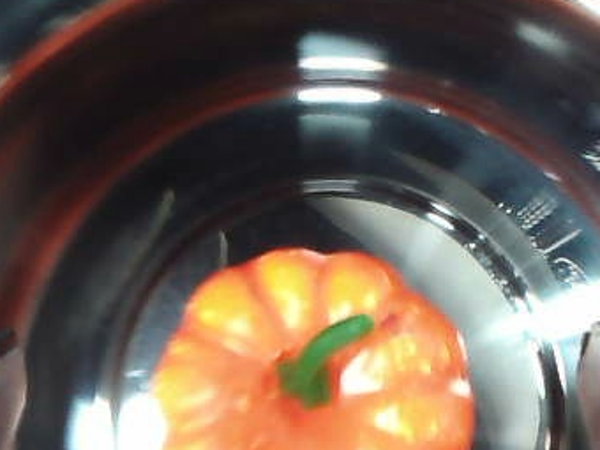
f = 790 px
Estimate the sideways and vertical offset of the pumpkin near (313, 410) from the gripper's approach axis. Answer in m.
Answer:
0.002 m right and 0.029 m down
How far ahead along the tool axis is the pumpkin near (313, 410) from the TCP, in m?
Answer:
0.024 m
